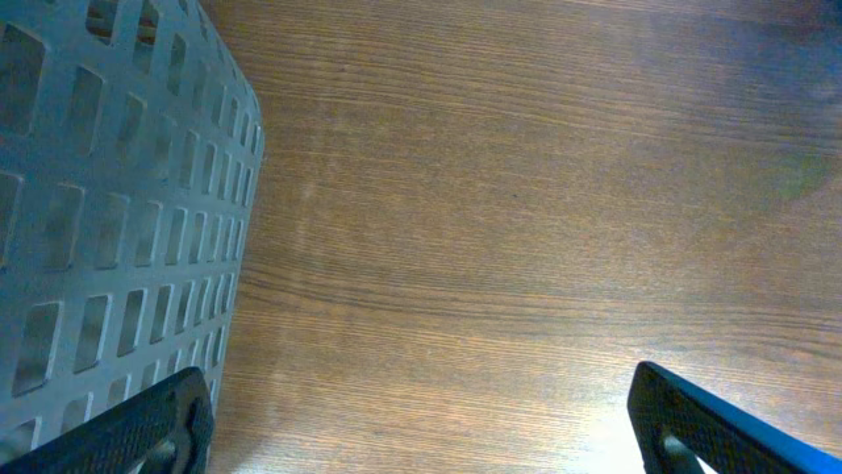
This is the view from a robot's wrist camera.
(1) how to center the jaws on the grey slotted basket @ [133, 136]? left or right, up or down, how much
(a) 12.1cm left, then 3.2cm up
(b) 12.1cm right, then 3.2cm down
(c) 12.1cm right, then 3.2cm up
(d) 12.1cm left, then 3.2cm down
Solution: a
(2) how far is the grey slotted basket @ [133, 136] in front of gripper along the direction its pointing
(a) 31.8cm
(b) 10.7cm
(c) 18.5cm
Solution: b
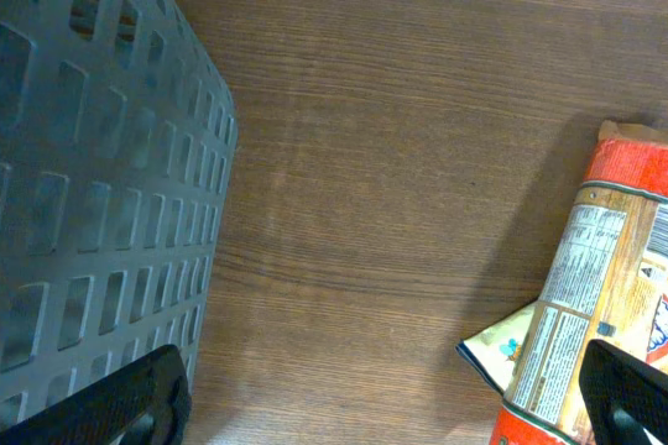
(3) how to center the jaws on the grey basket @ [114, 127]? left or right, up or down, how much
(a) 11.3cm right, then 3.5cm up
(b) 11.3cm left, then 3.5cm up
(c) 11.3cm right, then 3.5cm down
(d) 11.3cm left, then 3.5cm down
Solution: b
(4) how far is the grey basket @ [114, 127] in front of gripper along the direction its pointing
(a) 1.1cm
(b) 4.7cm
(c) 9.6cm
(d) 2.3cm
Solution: c
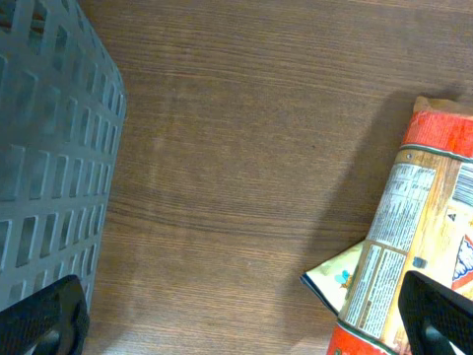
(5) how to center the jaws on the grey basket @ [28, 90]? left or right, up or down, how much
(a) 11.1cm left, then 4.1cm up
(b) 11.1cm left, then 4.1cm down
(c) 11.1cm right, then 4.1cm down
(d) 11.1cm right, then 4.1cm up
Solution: a
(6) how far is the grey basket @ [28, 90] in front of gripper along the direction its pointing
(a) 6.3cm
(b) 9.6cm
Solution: b
